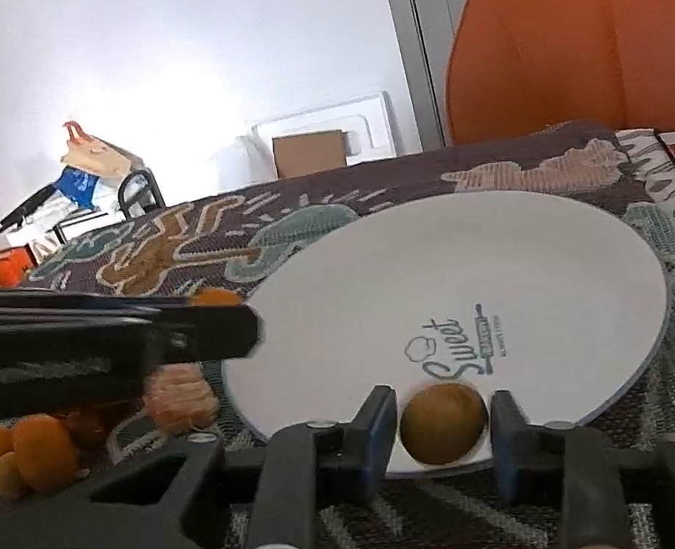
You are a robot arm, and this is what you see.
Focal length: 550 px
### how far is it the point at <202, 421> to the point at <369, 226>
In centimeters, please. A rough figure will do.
around 15 centimeters

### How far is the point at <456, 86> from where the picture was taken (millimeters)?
around 650 millimeters

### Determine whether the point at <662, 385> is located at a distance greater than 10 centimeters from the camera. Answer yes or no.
yes

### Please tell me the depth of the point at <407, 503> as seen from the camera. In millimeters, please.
around 198 millimeters

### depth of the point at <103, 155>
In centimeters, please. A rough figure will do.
around 189 centimeters

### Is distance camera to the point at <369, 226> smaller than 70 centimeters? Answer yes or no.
yes

